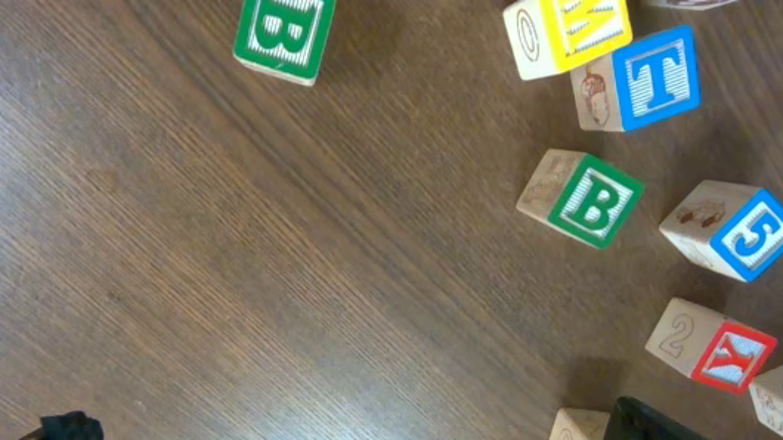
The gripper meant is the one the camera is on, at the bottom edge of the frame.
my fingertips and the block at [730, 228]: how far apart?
It's 7.8 inches.
